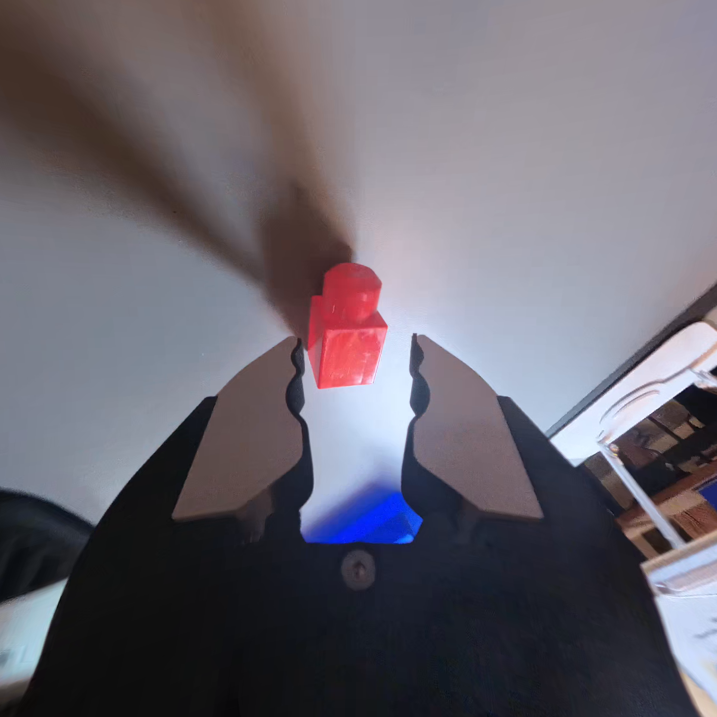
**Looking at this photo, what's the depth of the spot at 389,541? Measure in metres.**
Around 0.309 metres.

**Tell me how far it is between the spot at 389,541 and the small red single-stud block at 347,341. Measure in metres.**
approx 0.261 metres

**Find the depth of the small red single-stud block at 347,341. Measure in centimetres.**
13.9 centimetres, roughly.

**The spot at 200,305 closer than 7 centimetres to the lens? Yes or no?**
No.

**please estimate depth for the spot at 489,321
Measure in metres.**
The spot at 489,321 sits about 0.209 metres away.

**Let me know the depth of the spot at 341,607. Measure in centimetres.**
4.5 centimetres from the camera.

